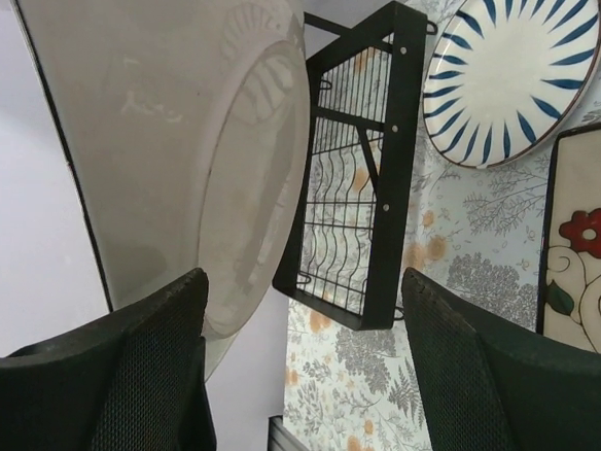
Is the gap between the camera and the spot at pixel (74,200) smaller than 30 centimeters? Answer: nope
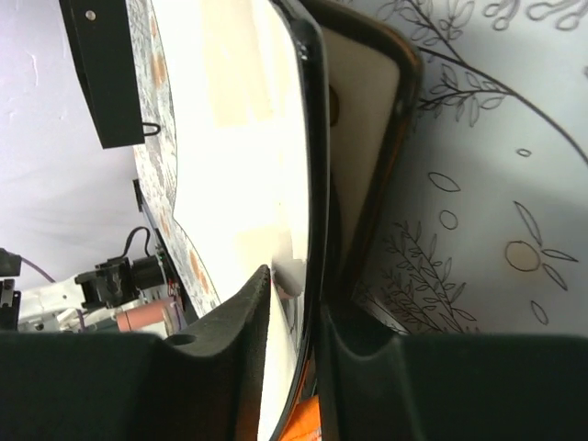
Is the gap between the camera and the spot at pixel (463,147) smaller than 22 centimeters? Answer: yep
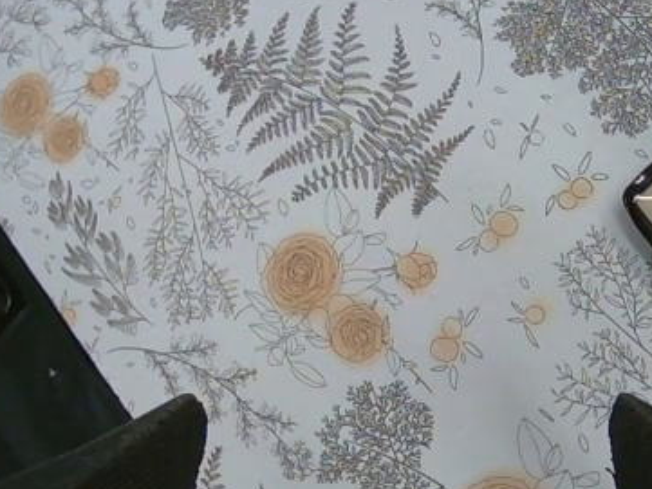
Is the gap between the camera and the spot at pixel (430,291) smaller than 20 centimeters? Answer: nope
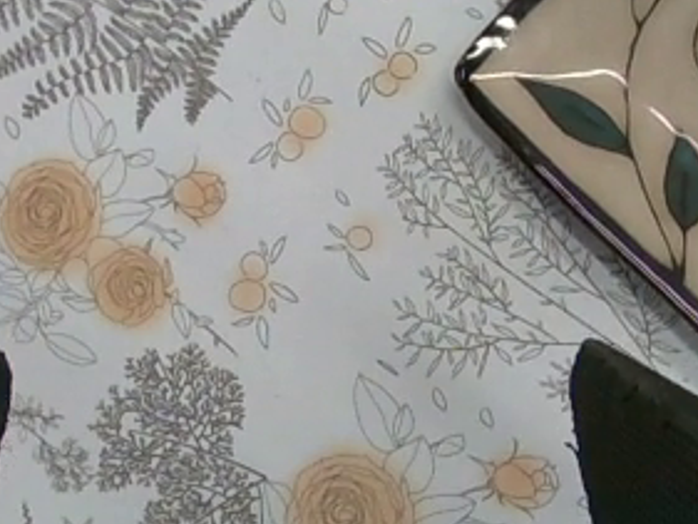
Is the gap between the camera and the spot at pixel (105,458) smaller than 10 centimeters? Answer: nope
